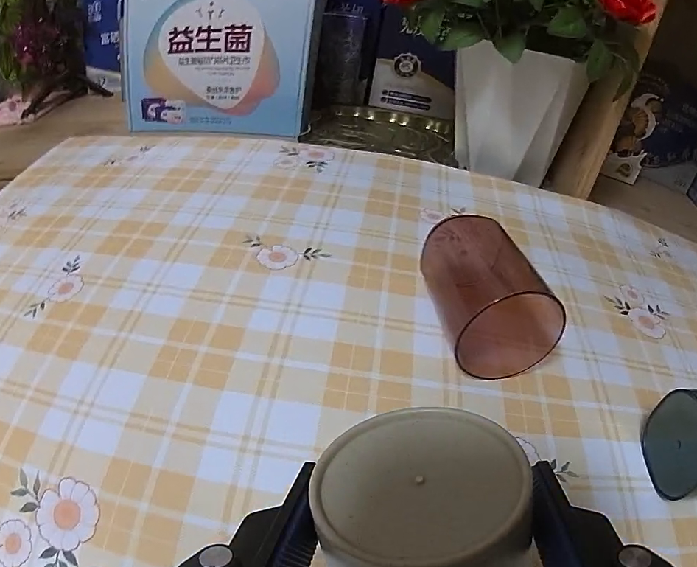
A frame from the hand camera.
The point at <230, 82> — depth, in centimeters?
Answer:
about 55.6 centimeters
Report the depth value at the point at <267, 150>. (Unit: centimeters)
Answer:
about 49.0 centimeters
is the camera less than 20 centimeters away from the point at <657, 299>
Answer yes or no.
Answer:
no
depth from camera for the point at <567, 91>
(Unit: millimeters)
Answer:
about 425 millimeters
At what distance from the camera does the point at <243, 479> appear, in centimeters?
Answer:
about 20.1 centimeters
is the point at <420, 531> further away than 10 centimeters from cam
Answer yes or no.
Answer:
no
